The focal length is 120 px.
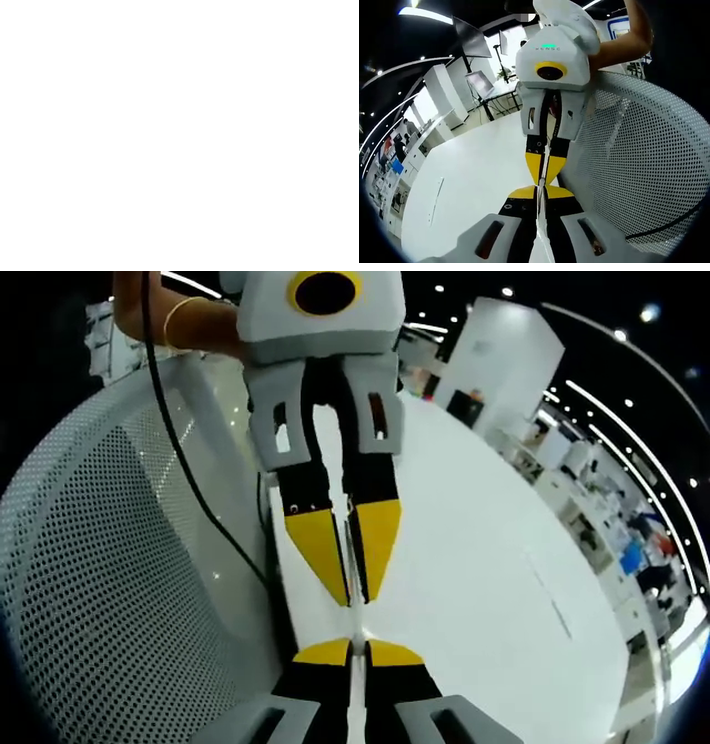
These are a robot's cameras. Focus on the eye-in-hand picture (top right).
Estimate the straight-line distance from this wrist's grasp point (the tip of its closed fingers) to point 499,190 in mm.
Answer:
275

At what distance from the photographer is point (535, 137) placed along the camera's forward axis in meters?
0.162

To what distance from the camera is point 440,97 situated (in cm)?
305.3

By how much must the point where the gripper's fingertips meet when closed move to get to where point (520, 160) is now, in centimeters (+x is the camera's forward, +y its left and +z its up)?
(28.7, 6.0, -5.4)

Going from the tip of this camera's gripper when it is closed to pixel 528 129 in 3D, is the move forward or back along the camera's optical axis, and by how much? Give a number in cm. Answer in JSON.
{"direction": "forward", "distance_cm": 3.9}

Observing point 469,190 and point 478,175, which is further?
point 478,175

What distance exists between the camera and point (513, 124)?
25.27 inches

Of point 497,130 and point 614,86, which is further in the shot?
point 497,130

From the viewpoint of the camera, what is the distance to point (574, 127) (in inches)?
5.79

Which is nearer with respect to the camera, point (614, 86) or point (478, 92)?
point (614, 86)

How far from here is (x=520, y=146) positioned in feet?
1.561

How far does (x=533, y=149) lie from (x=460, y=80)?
5.295 metres

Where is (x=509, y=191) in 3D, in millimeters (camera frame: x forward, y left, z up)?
(319, 87, -184)

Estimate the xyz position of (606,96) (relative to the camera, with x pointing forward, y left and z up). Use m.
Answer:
(0.159, -0.111, 0.057)

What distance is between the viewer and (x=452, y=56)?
9.907ft

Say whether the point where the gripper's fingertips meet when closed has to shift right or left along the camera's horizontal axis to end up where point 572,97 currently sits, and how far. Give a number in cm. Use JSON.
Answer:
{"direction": "right", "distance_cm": 4.6}

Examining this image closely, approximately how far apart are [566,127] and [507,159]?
0.348 metres

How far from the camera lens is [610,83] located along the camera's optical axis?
0.145 meters

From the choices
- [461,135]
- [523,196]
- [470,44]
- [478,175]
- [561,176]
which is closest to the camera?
[523,196]

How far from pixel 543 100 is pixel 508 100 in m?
2.948

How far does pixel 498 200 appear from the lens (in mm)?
299

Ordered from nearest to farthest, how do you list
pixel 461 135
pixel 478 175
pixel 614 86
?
pixel 614 86
pixel 478 175
pixel 461 135

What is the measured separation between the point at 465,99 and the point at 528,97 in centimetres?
528.8

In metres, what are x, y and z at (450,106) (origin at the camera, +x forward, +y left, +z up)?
(3.311, 3.212, 0.952)

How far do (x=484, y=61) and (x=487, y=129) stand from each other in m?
4.135

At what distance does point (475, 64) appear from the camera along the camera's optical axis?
133.34 inches

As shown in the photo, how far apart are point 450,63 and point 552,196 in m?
5.699
